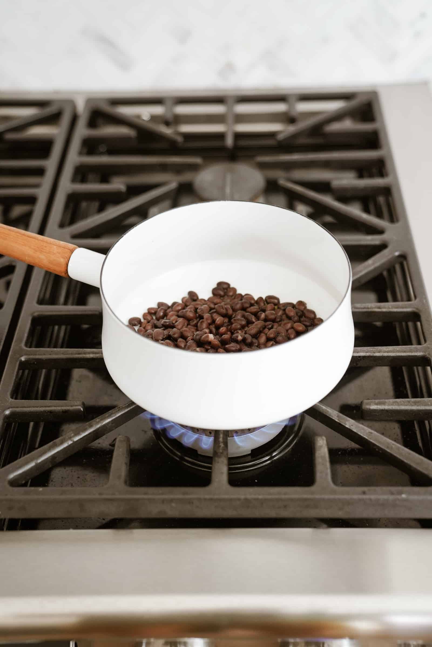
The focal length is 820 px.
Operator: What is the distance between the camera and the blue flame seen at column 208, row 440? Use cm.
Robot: 55 centimeters.
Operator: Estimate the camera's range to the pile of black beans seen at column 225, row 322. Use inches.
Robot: 24 inches.
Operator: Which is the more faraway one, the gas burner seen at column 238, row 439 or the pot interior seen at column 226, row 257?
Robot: The pot interior.
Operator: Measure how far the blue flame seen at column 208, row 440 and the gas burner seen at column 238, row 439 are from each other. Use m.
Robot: 0.02 meters.
